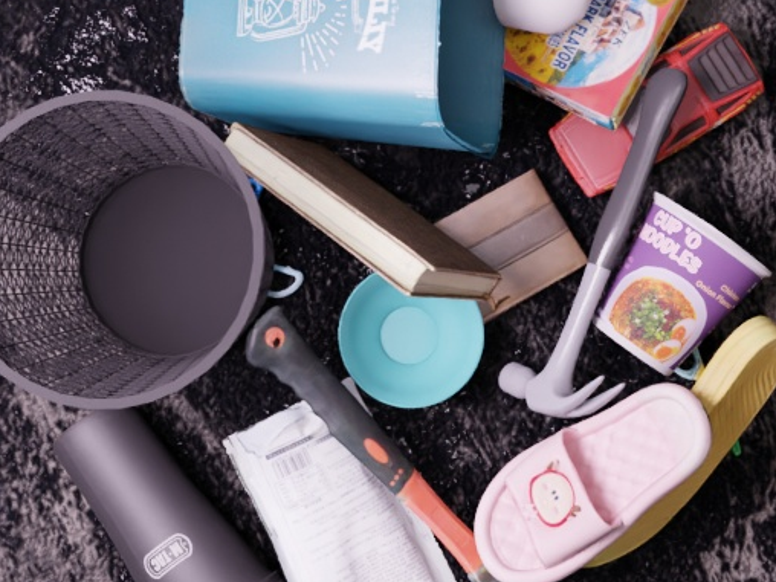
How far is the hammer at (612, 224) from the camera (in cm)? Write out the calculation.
Opposite edges: (685, 74), (522, 401)
Real size parallel to the image plane ≈ 30.7 cm
Apparent size = √((685 - 522)² + (401 - 74)²) = 365 px
Focal length ≈ 1400 px
Depth = focal length × real size / apparent size = 1400 × 30.7 / 365 = 117.8 cm
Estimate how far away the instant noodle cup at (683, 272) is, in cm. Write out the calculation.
Opposite edges: (716, 228), (629, 352)
Real size parallel to the image plane ≈ 12.9 cm
Apparent size = √((716 - 629)² + (352 - 228)²) = 151 px
Depth = focal length × real size / apparent size = 1400 × 12.9 / 151 = 119.6 cm
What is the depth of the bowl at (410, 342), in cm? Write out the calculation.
Opposite edges: (337, 342), (484, 342)
Real size parallel to the image plane ≈ 12.6 cm
Apparent size = 484 - 337 = 147 px
Depth = focal length × real size / apparent size = 1400 × 12.6 / 147 = 120.0 cm
